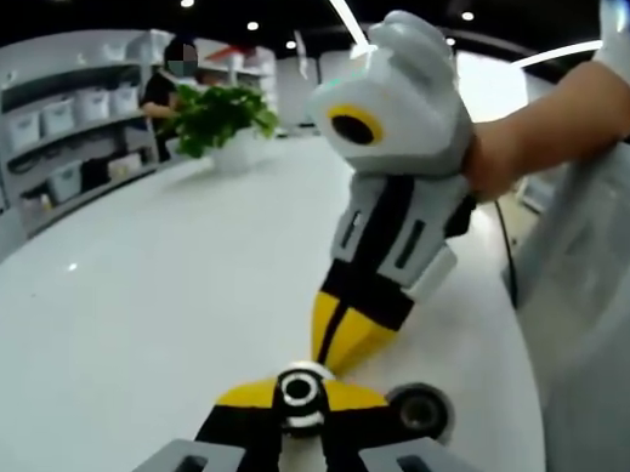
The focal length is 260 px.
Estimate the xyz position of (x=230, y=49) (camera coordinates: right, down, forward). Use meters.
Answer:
(-1.220, -2.948, 3.084)

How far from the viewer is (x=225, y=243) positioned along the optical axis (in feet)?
1.02

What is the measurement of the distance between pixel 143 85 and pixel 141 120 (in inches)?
22.63

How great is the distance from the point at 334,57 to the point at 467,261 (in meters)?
5.42

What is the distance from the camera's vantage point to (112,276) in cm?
24.9

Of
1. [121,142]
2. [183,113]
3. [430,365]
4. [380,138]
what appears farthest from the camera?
[121,142]

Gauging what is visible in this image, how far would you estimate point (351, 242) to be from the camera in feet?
0.50

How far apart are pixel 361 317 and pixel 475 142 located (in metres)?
0.12

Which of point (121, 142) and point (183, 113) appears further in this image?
point (121, 142)

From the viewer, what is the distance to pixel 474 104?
375.8 cm

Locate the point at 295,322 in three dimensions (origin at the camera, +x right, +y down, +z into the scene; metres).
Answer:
(-0.014, 0.063, 0.183)

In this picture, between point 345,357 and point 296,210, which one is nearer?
point 345,357

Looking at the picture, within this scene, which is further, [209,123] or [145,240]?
[209,123]

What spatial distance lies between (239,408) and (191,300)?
6.40 inches

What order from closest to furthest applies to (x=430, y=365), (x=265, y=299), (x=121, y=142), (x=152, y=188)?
(x=430, y=365)
(x=265, y=299)
(x=152, y=188)
(x=121, y=142)

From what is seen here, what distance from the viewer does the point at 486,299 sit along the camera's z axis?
0.19 m

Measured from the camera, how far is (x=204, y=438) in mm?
53

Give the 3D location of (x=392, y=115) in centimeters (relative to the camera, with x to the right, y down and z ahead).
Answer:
(3.5, -5.3, 10.2)

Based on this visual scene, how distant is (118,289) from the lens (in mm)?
224

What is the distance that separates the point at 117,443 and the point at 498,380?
24.4cm

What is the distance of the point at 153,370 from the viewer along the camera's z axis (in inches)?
5.36

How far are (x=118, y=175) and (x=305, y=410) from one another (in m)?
2.45

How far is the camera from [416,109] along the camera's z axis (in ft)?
0.32
